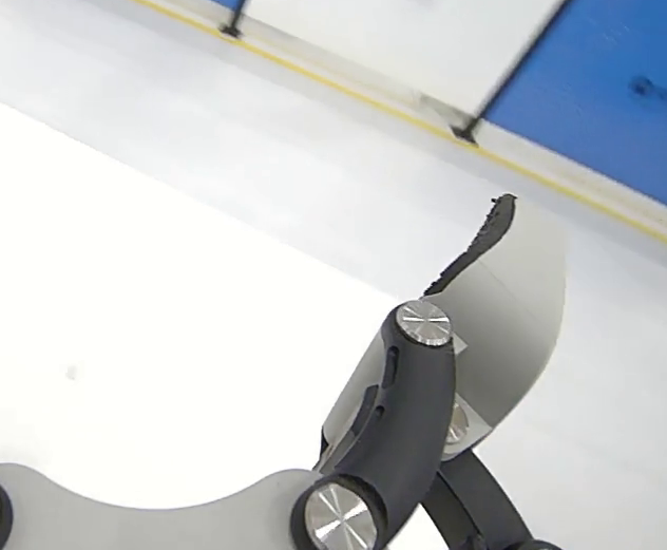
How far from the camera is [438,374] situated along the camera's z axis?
0.293 feet

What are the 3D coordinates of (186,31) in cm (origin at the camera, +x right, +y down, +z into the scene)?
(-71.8, -117.3, 229.1)

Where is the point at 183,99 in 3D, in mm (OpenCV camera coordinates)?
(-589, -654, 1852)

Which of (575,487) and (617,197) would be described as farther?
(617,197)

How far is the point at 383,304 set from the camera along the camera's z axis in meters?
0.523

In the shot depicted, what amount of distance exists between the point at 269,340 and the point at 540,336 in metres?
0.340

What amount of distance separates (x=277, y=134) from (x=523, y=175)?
143.7 centimetres

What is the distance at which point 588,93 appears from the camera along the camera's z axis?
108.47 inches

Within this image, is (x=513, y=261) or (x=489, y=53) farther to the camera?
(x=489, y=53)

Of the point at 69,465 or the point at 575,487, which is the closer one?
the point at 69,465

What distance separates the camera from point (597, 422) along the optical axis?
178.0 centimetres

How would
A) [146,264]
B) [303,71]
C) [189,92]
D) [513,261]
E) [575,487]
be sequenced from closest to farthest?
[513,261] < [146,264] < [575,487] < [189,92] < [303,71]

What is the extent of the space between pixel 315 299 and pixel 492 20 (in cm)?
251.7

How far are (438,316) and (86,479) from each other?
27.2 cm

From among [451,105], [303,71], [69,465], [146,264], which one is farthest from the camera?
[451,105]

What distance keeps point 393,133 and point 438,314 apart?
2.498m

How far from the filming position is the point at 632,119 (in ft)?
9.303

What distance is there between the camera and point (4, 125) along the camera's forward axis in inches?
16.83

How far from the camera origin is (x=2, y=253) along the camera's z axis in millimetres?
342

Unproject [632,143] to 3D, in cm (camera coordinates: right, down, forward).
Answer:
(145.6, -64.6, 290.8)

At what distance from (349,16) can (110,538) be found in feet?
9.242

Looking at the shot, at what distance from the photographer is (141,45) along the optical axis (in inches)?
78.66

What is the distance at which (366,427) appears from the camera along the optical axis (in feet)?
0.269
